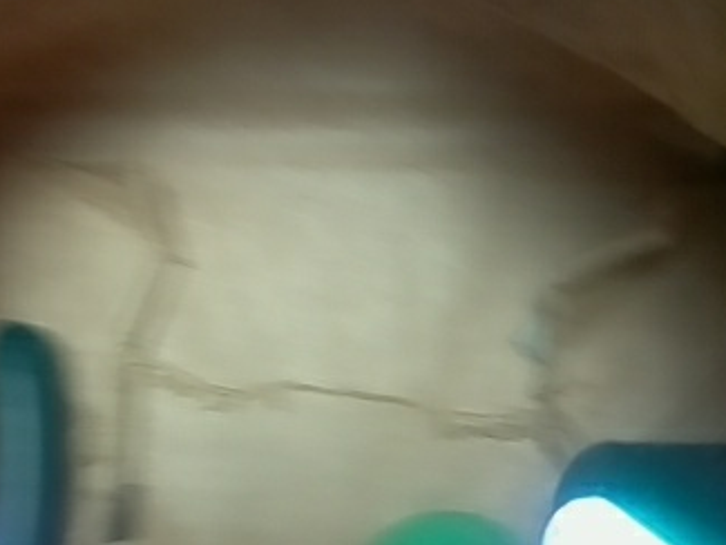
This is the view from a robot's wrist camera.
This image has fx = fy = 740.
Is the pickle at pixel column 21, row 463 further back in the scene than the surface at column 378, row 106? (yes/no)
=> No
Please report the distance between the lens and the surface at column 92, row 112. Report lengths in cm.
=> 19.9 centimetres
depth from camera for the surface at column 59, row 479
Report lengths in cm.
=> 17.0 centimetres
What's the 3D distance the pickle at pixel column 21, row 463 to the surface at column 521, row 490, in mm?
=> 121 millimetres
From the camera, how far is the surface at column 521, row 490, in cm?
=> 18.6 centimetres
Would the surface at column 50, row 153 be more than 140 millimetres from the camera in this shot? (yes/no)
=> Yes
